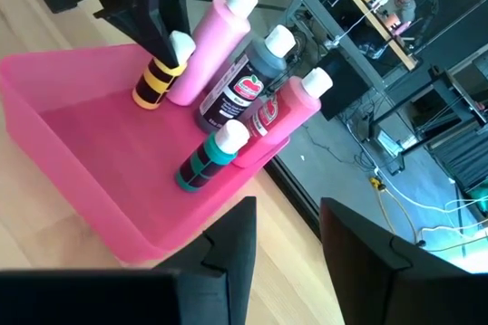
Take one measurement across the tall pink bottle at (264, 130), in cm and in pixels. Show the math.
Physical size ≈ 16.4 cm
Opposite edges: (232, 162), (325, 73)
Size in the image = sqrt((325 - 232)^2 + (162 - 73)^2) = 129 px
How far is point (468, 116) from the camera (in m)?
2.60
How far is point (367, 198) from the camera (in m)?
2.48
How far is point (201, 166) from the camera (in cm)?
29.7
